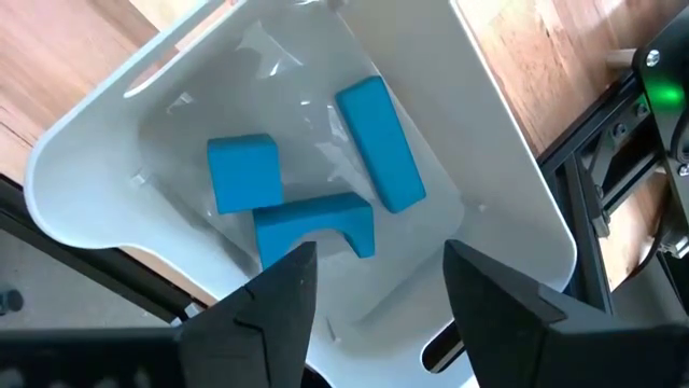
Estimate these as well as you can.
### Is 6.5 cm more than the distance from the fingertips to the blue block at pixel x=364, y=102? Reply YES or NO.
NO

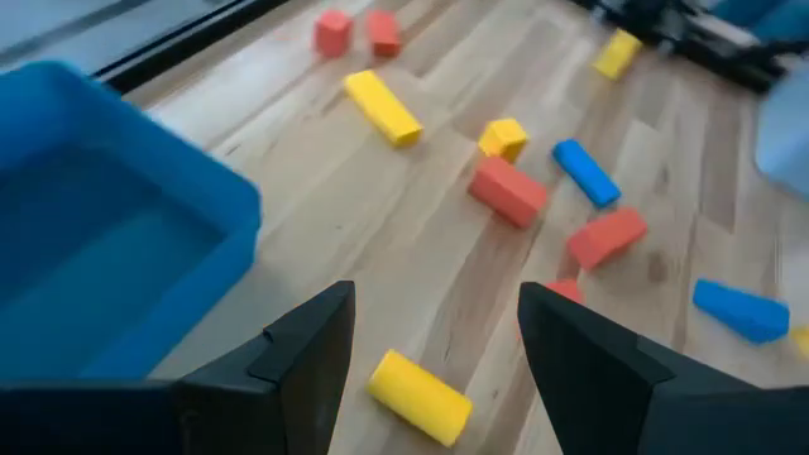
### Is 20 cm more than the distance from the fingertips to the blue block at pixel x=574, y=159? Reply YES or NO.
NO

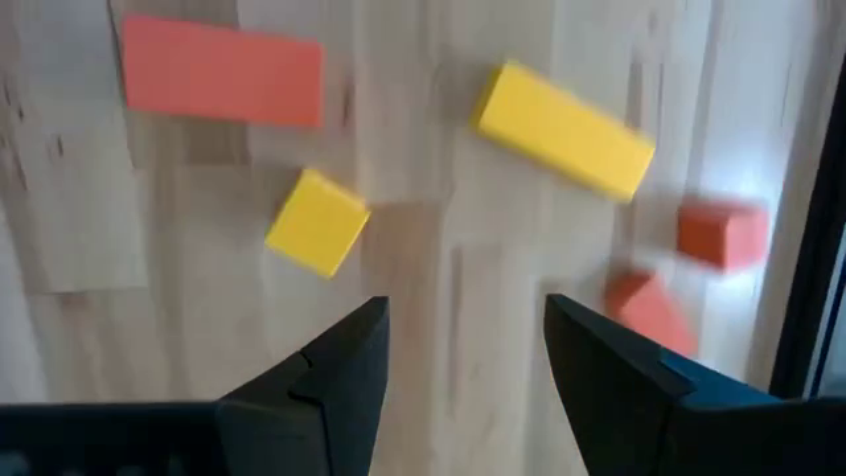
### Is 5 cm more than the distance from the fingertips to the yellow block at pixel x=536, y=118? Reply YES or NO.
NO

